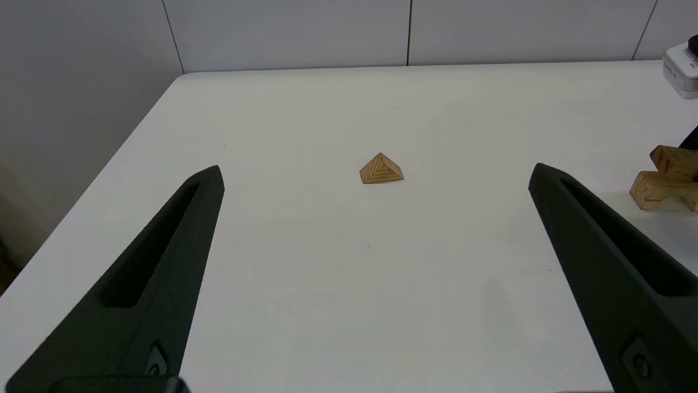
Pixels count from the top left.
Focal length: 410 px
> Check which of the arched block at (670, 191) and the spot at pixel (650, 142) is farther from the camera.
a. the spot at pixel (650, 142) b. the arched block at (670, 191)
a
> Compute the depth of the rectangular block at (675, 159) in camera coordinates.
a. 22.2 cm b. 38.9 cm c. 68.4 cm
b
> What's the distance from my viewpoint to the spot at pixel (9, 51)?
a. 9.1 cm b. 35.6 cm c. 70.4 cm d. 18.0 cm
c
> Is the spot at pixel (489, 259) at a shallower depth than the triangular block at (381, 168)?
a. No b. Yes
b
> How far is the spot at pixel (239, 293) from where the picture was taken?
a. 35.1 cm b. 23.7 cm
a
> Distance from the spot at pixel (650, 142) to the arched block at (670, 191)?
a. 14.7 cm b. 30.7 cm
a
